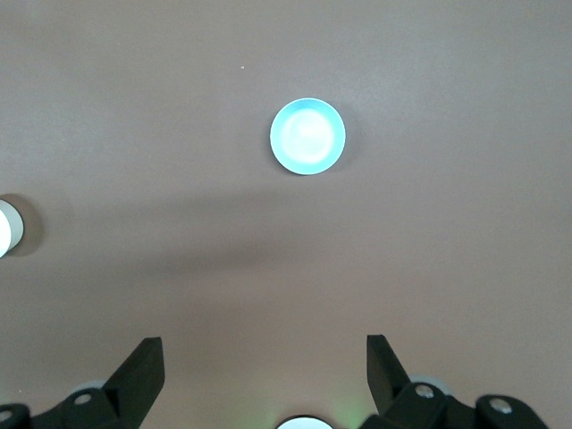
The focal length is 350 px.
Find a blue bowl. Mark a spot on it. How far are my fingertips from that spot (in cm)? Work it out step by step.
Where the fingertips would meet: at (265, 341), depth ≈ 16.4 cm
Blue bowl: at (307, 130), depth ≈ 58.6 cm
Ahead = object depth - fingertip depth = 58.6 - 16.4 = 42.2 cm
Right of the fingertips ≈ 4.3 cm
Down from the fingertips ≈ -20.5 cm
Straight-line distance = √(ahead² + right² + down²) = √(42.2² + 4.3² + (-20.5)²) = 47.1 cm
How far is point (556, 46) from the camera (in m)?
0.55
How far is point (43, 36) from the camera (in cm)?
57.1
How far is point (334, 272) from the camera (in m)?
0.64
